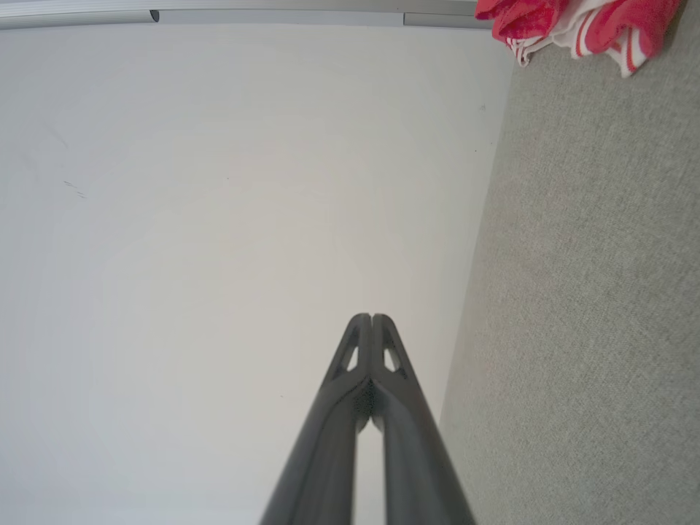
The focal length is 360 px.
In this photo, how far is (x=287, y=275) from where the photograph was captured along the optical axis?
0.695 meters

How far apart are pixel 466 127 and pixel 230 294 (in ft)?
1.703

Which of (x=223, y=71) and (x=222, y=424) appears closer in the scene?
(x=223, y=71)

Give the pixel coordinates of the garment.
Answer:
[580,30]

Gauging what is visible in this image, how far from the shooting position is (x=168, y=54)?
21.93 inches

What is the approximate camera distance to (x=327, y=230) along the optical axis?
2.163 feet

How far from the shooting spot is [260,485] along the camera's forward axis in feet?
2.954

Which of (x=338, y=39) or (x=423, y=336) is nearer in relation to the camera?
(x=338, y=39)

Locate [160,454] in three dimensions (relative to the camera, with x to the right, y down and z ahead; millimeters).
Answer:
(-462, 466, 853)

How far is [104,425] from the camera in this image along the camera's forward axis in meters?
0.814

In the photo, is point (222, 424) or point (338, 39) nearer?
point (338, 39)

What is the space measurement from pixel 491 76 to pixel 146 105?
53.2 centimetres

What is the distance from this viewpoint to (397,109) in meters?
0.579

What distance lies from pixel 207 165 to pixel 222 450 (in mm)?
664

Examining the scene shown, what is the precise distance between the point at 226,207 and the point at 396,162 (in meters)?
0.302

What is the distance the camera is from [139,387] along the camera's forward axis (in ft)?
2.568

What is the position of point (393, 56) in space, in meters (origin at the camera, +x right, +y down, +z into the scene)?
(0.065, -0.306, 0.553)

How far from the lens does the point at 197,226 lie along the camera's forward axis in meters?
0.658
